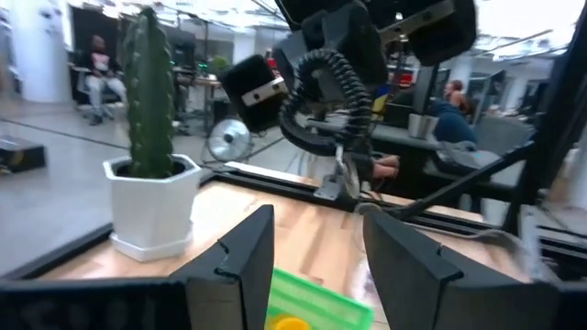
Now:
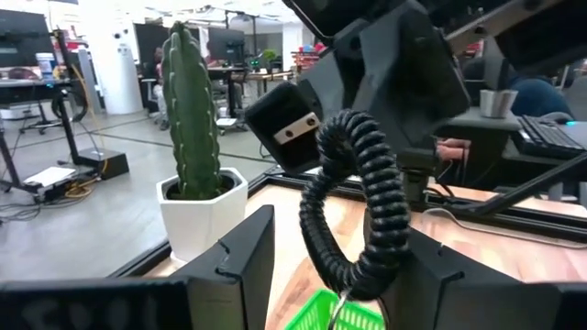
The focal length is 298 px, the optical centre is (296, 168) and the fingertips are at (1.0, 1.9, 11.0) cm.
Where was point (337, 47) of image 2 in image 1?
[304, 29]
